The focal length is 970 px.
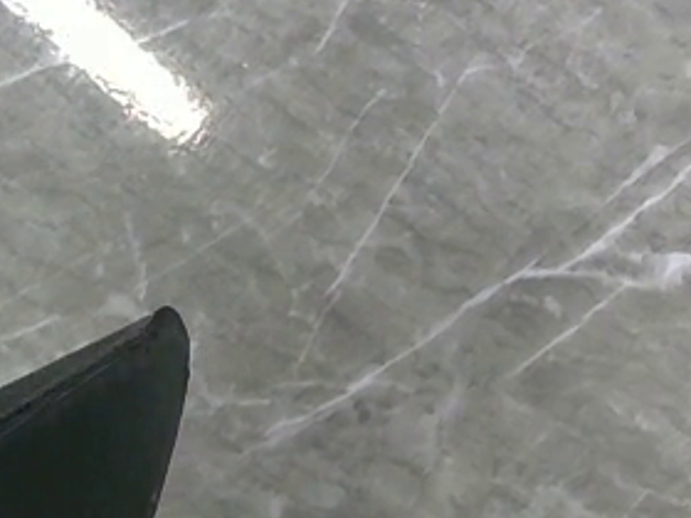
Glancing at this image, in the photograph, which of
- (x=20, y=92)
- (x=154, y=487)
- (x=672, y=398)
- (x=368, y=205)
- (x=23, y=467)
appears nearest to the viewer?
(x=23, y=467)

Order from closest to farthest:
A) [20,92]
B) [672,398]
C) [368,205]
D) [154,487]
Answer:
[154,487] < [20,92] < [368,205] < [672,398]

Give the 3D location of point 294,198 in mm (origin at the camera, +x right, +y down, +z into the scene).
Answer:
(-15, -20, 319)

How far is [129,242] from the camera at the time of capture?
1.004ft

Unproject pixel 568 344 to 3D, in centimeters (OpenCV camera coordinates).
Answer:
(8.2, 3.1, 34.9)

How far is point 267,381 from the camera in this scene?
0.318m

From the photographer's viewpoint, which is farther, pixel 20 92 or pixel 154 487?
pixel 20 92

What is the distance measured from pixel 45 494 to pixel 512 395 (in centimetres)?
24.9

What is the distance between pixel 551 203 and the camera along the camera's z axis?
34.5 centimetres

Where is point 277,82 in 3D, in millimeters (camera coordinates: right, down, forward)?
(-21, -57, 317)

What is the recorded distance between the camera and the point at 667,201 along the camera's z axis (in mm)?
359

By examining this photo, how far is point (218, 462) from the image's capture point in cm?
31.5

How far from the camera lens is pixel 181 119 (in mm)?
309

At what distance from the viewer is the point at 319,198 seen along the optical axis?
32.2 centimetres

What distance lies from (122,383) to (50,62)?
0.191 meters

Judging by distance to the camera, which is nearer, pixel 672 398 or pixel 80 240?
pixel 80 240

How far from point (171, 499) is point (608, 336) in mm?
163

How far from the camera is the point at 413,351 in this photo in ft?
1.089

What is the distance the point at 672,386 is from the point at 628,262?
5.3 centimetres

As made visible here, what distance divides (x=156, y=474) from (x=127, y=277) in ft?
0.555

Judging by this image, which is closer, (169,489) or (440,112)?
(169,489)

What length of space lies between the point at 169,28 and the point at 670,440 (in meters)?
0.235

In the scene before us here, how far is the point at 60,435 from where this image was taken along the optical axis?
0.378 ft
